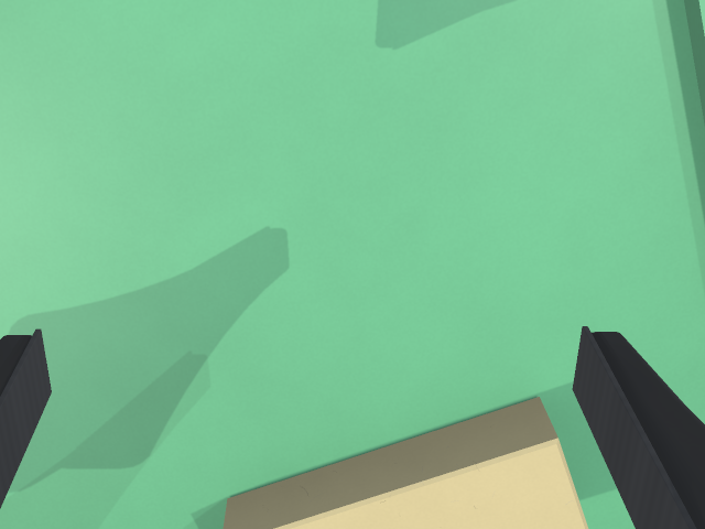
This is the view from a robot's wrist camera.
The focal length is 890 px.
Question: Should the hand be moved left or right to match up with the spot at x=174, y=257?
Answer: Left.

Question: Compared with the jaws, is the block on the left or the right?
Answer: Right.

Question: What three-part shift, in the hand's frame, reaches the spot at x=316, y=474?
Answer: 1 mm right, 88 mm down, 80 mm forward.

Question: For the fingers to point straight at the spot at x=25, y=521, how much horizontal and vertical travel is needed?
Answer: 76 mm left, 105 mm down.

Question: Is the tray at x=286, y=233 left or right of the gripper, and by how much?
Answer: 6 mm left.

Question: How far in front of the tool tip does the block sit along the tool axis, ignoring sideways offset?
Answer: 64 mm.

